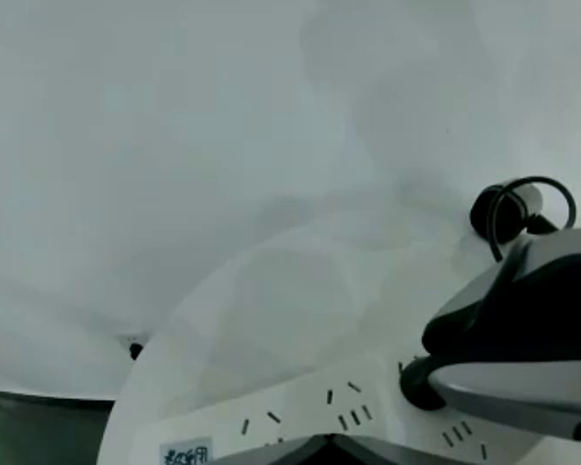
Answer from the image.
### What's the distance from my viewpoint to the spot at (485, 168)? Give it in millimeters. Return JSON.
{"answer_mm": 365}

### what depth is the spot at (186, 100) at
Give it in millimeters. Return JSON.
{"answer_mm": 342}

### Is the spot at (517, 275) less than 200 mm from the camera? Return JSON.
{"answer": true}

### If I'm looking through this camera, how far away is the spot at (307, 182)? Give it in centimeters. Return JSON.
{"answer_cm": 39.6}

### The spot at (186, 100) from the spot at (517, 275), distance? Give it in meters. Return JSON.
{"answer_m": 0.393}

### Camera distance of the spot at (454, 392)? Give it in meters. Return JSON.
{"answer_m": 0.064}

